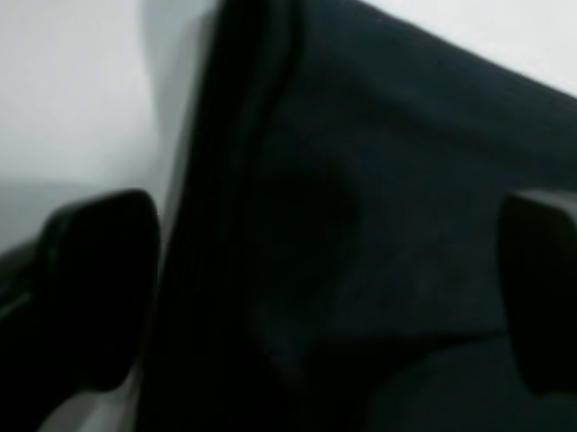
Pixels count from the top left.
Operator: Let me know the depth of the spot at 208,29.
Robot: about 130 mm
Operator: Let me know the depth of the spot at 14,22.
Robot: about 113 mm
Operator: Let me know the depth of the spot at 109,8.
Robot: about 120 mm
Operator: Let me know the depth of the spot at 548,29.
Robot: about 172 mm
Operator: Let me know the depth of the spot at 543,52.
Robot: about 168 mm
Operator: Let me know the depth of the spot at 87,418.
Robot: about 121 mm
